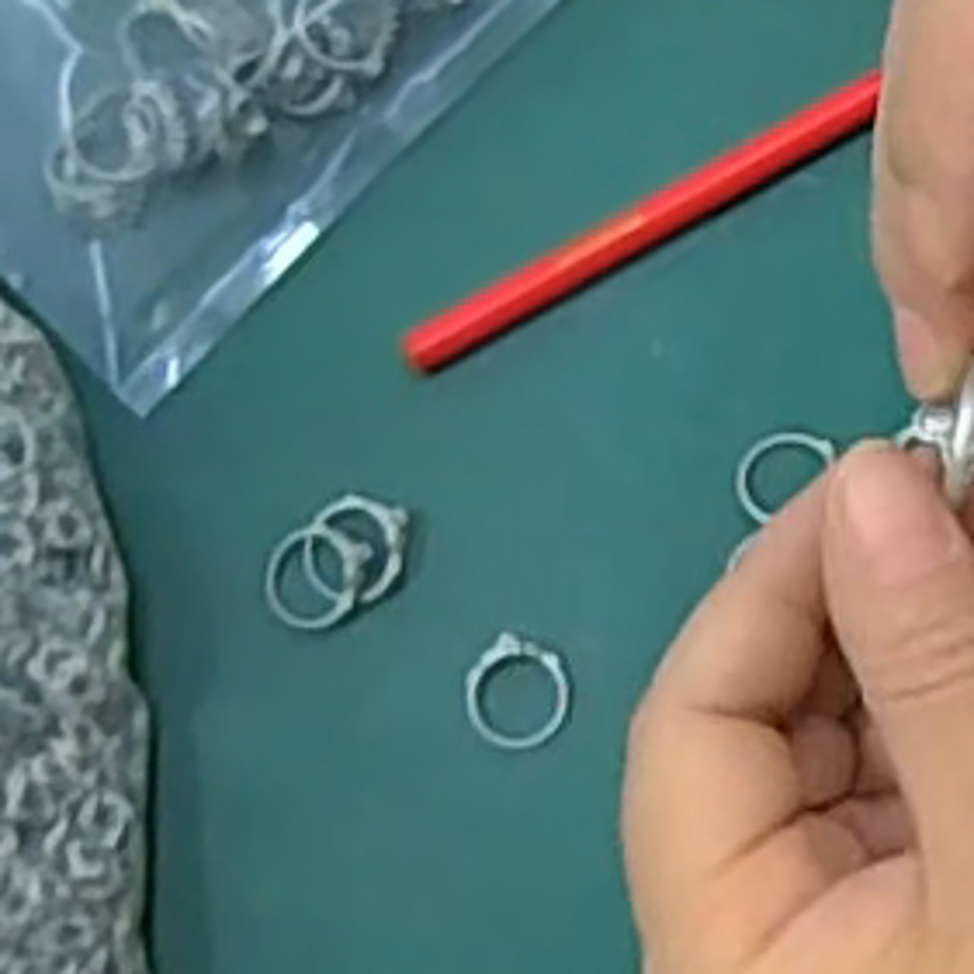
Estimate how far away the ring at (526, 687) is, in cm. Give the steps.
Edges: (514, 632), (514, 754)
True size ≈ 2.5 cm
Size in pixels = 754 - 632 = 122 px
Focal length ≈ 1950 px
Distance = focal length * true size / size in pixels = 1950 * 2.5 / 122 = 40.0 cm
